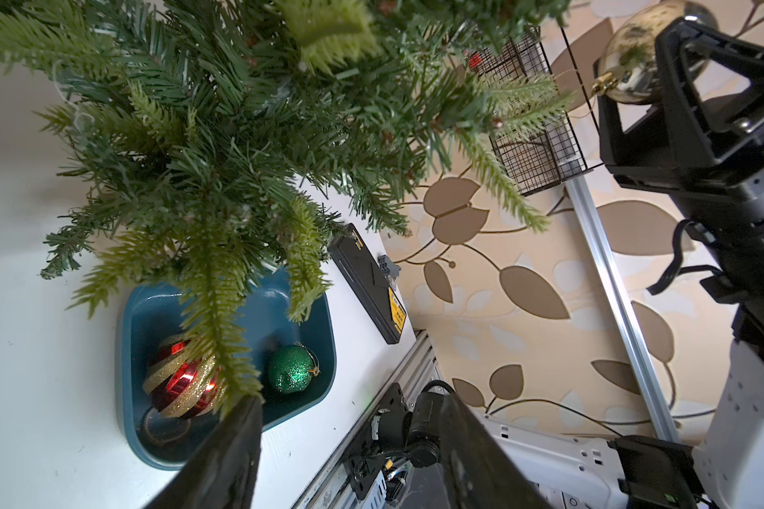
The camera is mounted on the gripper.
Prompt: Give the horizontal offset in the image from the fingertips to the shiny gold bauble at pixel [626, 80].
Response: right: 0.197 m

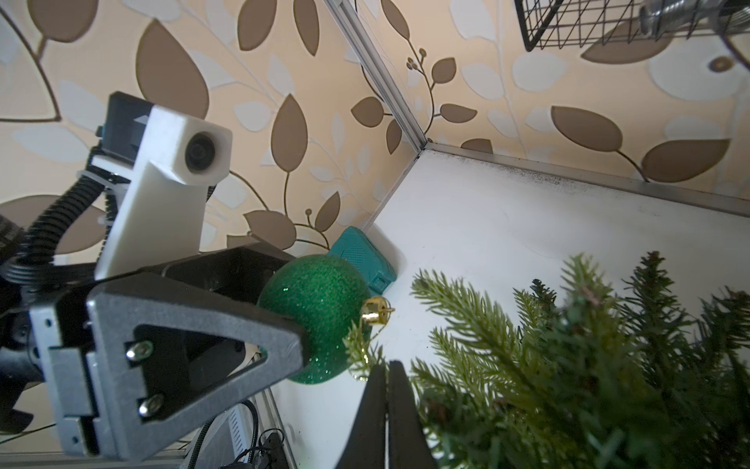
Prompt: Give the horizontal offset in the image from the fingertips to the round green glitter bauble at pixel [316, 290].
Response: left: 0.029 m

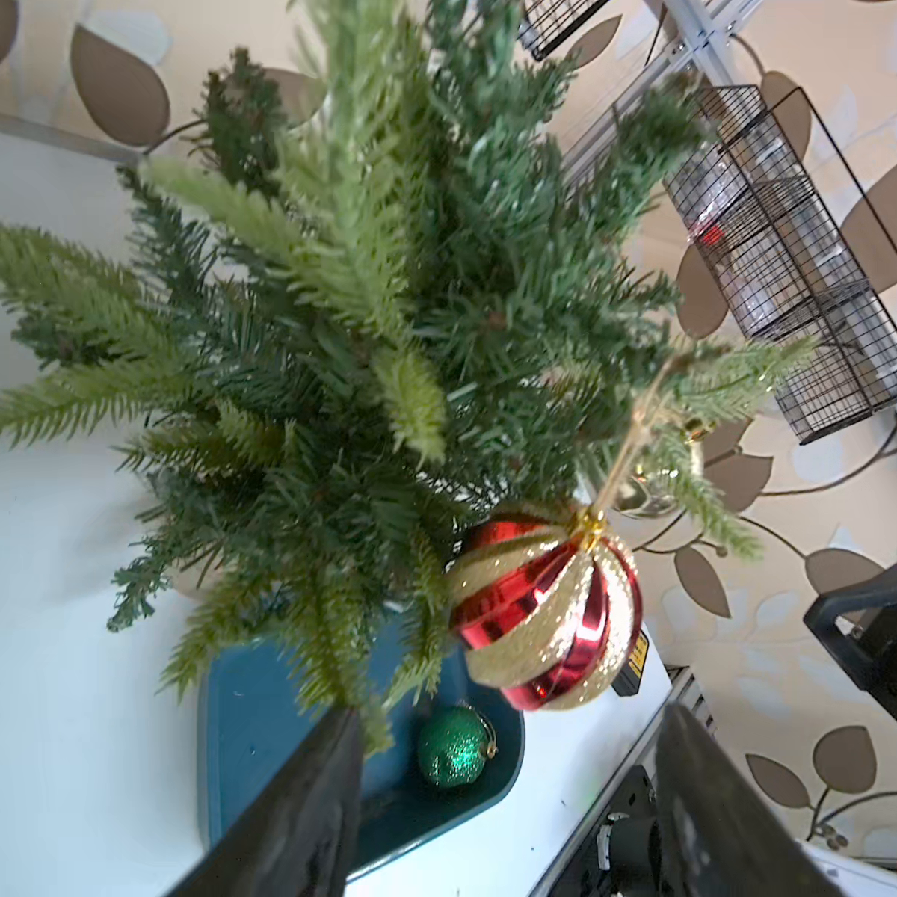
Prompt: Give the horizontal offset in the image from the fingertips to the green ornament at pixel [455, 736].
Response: left: 0.044 m

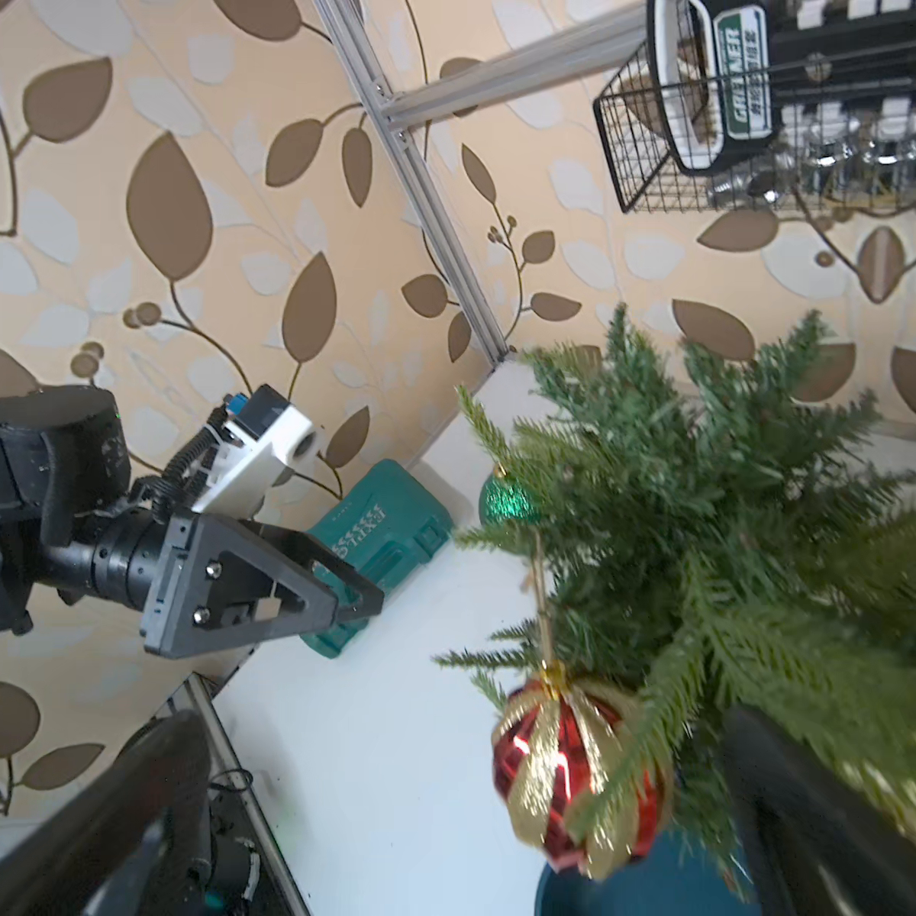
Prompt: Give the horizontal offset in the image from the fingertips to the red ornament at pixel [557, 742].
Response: right: 0.039 m

